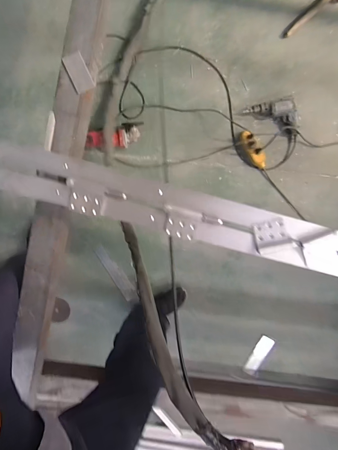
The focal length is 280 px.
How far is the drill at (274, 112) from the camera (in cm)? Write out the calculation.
Edge pixels: (238, 114), (294, 101)
True size ≈ 24.0 cm
Size in pixels = √((294 − 238)² + (114 − 101)²) = 57 px
Depth = focal length × true size / size in pixels = 280 × 24.0 / 57 = 117.9 cm
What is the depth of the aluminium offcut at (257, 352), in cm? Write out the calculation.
Edge pixels: (269, 337), (247, 373)
True size ≈ 20.4 cm
Size in pixels = √((269 − 247)² + (373 − 337)²) = 42 px
Depth = focal length × true size / size in pixels = 280 × 20.4 / 42 = 136.0 cm
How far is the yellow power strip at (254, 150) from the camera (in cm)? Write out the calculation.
Edge pixels: (241, 132), (263, 169)
True size ≈ 18.2 cm
Size in pixels = √((263 − 241)² + (169 − 132)²) = 43 px
Depth = focal length × true size / size in pixels = 280 × 18.2 / 43 = 118.5 cm
